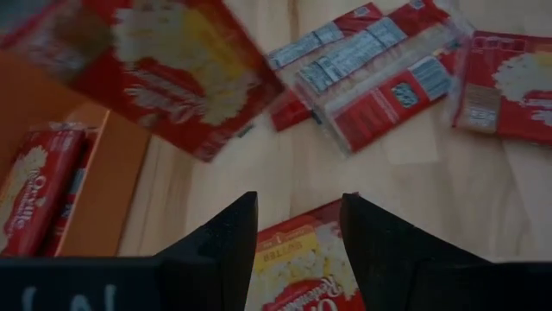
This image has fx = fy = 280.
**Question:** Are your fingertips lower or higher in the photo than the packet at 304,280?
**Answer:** higher

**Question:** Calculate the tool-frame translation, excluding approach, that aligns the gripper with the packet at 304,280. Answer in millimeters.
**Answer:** right by 11 millimeters; down by 119 millimeters

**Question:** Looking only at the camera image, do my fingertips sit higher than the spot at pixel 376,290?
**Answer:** yes

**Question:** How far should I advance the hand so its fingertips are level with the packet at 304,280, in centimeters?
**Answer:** 8.7 centimeters

